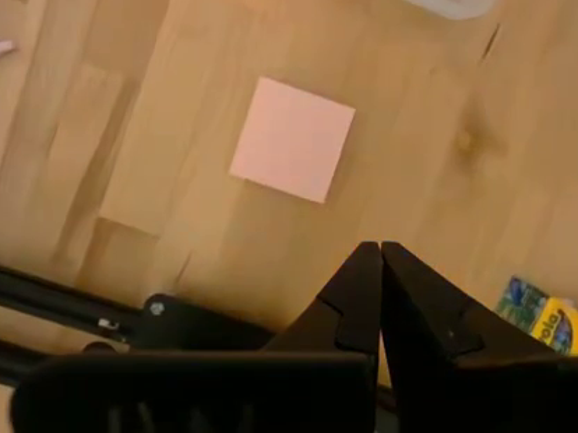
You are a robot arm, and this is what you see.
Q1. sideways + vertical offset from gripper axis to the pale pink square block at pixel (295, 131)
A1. In gripper coordinates, pointing the fingers straight at the pale pink square block at pixel (295, 131) calls for a shift of 4.3 centimeters to the left and 2.4 centimeters down.

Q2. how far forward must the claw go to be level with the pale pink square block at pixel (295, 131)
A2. For the fingertips to be even with the pale pink square block at pixel (295, 131), the arm must advance 24.2 centimeters.

